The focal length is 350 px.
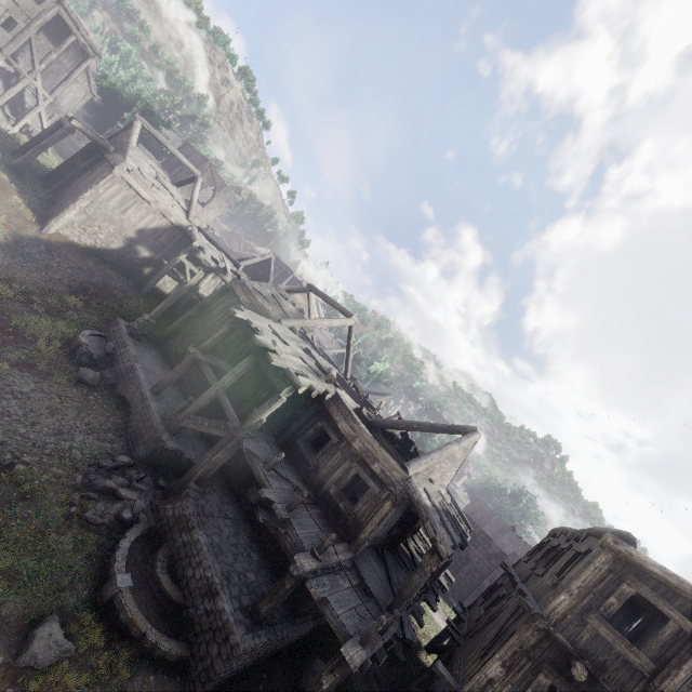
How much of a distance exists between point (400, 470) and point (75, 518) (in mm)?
9725

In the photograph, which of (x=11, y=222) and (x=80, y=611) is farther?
(x=11, y=222)

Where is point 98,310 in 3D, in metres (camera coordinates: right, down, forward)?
(-13.87, -1.97, 19.42)

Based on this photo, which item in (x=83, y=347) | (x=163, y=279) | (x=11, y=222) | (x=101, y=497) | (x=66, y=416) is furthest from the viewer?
(x=163, y=279)

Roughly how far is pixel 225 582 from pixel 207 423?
515 centimetres

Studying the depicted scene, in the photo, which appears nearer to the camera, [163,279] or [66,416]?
[66,416]

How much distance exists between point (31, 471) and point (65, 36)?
37.1 m

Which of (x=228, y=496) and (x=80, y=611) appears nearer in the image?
(x=80, y=611)

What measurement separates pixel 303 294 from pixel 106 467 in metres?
15.0

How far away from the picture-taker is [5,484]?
364 inches

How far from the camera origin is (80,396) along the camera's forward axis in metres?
13.4

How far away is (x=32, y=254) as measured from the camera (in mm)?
18641

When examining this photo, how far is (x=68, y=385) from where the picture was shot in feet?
44.4

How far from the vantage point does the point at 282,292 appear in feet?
67.0

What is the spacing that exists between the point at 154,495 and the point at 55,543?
296 centimetres

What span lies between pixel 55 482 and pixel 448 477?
50.4ft

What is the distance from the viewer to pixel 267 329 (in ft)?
47.2

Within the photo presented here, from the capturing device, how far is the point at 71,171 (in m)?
22.6

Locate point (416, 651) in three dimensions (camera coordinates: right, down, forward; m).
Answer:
(3.02, 13.04, 14.77)

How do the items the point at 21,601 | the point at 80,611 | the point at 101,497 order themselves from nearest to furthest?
the point at 21,601
the point at 80,611
the point at 101,497

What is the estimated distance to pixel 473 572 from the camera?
27.2 m

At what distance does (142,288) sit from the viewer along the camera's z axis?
22438 mm

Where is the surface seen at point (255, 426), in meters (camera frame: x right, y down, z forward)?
(-3.18, 2.84, 12.20)
